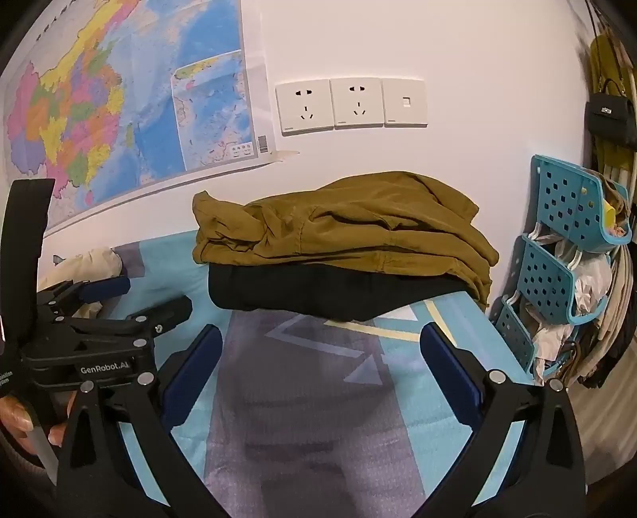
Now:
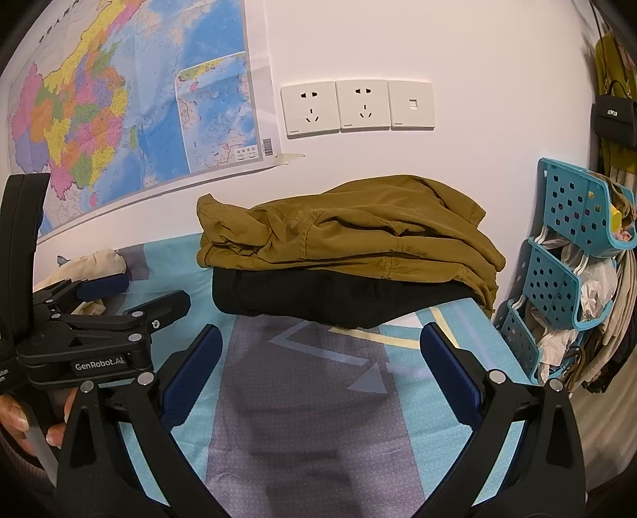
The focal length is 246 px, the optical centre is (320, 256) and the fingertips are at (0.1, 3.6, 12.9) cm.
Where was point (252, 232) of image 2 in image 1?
[247, 227]
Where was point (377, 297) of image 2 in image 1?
[372, 291]
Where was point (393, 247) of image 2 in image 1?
[387, 241]
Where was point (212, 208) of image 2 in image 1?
[208, 205]
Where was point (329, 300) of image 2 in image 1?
[324, 294]
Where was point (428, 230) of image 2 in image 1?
[422, 224]
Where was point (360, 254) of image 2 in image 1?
[354, 248]
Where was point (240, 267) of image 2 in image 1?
[236, 263]
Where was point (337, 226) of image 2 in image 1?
[331, 221]
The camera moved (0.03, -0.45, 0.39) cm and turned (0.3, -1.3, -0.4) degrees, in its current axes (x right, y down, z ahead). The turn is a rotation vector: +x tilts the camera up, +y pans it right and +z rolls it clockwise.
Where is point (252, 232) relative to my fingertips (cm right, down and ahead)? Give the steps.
In image 1: (247, 227)
Lens distortion: small
Without the rotation = (247, 227) rotated by (-0.3, 1.3, 0.4) degrees = (253, 228)
Shift in y = 228 - 232 = -4 px, too small to triangulate
Depth by eye: about 30.2 cm
Right of the camera: about -8.7 cm
Down from the camera: about -3.0 cm
Offset = (right, down, depth) - fingertips = (-8.7, -3.0, 30.2) - (0.1, 3.6, 12.9) = (-8.8, -6.6, 17.3) cm
Between the fingers? no
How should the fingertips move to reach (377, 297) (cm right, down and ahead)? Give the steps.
In image 1: (372, 291)
Lens distortion: small
Without the rotation = (372, 291) rotated by (-0.3, 1.3, 0.4) degrees = (378, 293)
Shift in y = 293 - 297 = -4 px, too small to triangulate
Depth by eye: about 24.7 cm
Right of the camera: about 5.8 cm
Down from the camera: about 4.3 cm
Offset = (right, down, depth) - fingertips = (5.8, 4.3, 24.7) - (0.1, 3.6, 12.9) = (5.7, 0.7, 11.8) cm
Between the fingers? no
